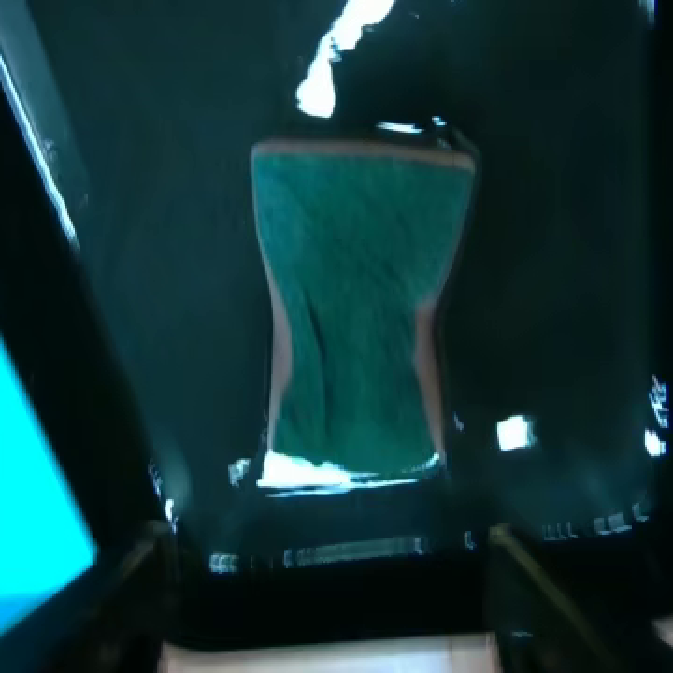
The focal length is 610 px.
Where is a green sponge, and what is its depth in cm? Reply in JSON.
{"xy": [359, 202], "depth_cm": 14.8}
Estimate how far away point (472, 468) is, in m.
0.205
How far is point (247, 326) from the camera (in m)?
0.193
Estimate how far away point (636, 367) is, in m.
0.185
